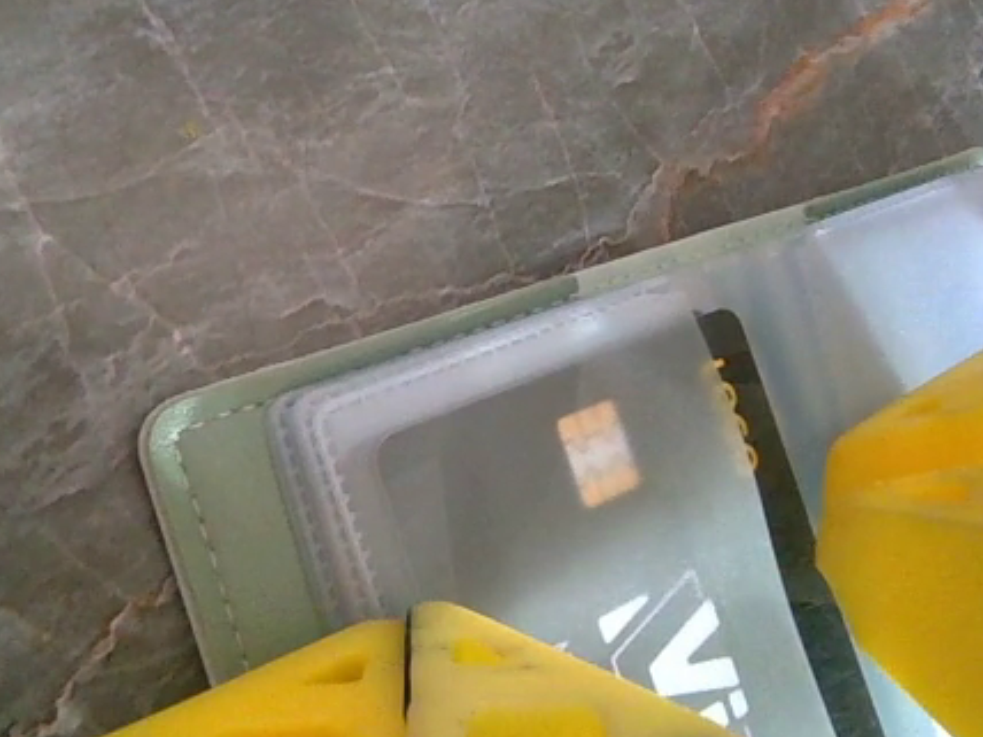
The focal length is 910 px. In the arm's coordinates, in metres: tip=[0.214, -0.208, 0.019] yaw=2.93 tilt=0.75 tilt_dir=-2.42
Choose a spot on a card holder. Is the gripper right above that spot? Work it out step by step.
Card holder: pixel (198, 529)
Going straight down, the gripper lands at: (377, 637)
Gap right in the image ≈ -0.020 m
Gap up in the image ≈ 0.014 m
Image right, in the arm's axes = (cos(yaw), sin(yaw)) = (cos(2.93), sin(2.93)) = (-0.978, 0.210)
Image up, in the arm's axes = (-sin(yaw), cos(yaw)) = (-0.210, -0.978)
Move = gap right × image right + gap up × image up = -0.020 × (-0.978, 0.210) + 0.014 × (-0.210, -0.978) = (0.017, -0.018) m
Goal = tip + move = (0.214, -0.208) + (0.017, -0.018) = (0.231, -0.226) m
Length of the move = √(0.017² + (-0.018)²) = 0.025 m
Lined up (within 0.02 m)? 0.025 ≥ 0.02, so no
